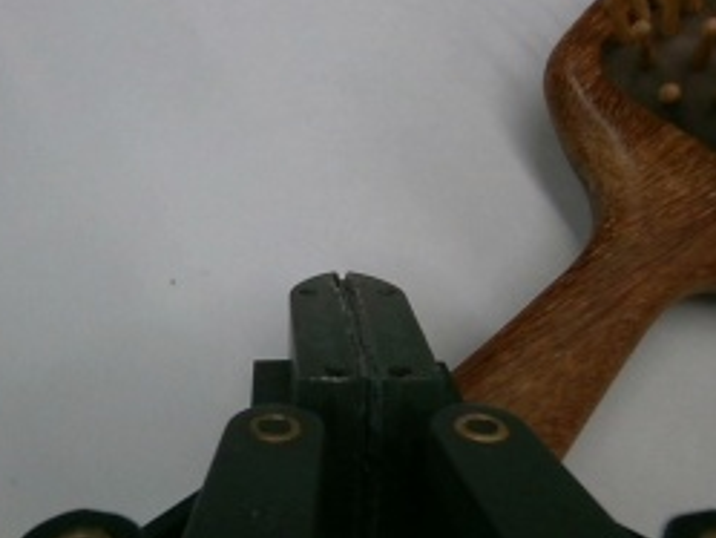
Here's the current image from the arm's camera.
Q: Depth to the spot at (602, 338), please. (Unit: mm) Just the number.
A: 95
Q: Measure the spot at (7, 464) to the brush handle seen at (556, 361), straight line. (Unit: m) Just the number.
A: 0.097
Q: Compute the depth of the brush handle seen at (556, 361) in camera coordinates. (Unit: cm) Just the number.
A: 9.3
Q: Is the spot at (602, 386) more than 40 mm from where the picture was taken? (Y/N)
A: Y
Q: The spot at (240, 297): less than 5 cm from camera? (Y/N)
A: N
